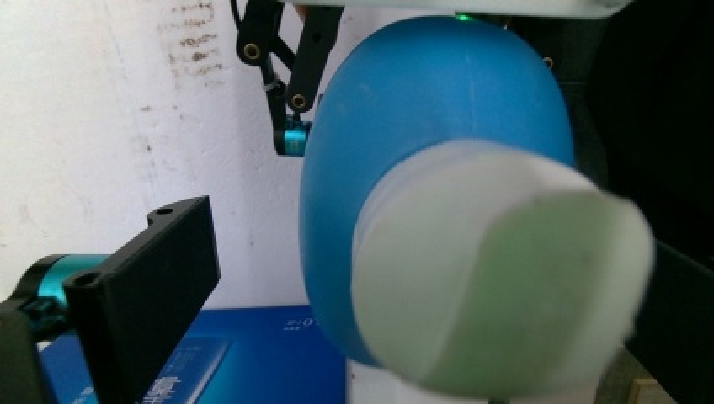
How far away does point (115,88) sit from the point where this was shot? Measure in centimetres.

about 28.6 centimetres

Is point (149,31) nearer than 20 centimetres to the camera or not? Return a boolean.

false

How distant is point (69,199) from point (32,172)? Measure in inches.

about 1.4 inches

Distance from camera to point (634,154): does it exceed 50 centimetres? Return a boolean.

false

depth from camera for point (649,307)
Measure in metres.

about 0.074 metres

